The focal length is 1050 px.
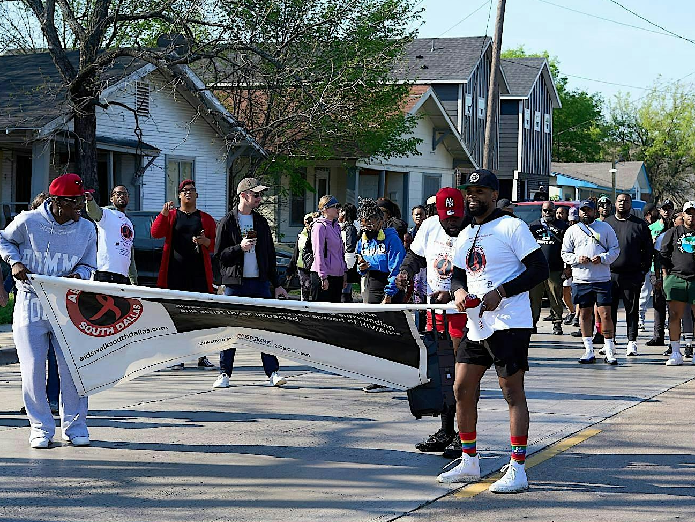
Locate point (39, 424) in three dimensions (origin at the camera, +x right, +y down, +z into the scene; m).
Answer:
(-2.30, 1.21, 7.87)

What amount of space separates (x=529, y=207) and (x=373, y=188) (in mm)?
17788

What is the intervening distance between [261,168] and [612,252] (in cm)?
1694

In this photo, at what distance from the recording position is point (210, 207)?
31.7 metres

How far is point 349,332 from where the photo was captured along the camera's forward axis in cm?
755

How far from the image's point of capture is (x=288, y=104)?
2389 cm

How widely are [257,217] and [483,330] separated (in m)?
4.98

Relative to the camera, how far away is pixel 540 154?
59.1 m

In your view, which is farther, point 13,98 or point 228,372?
point 13,98

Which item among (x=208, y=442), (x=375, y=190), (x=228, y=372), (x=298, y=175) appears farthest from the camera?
(x=375, y=190)

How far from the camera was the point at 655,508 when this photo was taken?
249 inches

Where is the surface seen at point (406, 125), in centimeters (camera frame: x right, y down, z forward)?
(192, -436, 3395)

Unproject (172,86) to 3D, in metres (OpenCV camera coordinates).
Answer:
(-4.26, -4.24, 25.55)

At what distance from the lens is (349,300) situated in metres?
15.3

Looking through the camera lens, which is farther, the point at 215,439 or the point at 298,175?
the point at 298,175

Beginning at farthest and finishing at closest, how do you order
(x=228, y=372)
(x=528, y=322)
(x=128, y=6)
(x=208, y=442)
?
(x=128, y=6) > (x=228, y=372) > (x=208, y=442) > (x=528, y=322)

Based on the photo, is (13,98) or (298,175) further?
(298,175)

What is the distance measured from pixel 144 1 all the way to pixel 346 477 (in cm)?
1664

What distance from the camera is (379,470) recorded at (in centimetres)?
723

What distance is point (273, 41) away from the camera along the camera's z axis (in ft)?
70.9

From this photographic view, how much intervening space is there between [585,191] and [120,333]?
199 ft

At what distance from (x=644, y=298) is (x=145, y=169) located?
12.9 m

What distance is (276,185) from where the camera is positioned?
3345cm
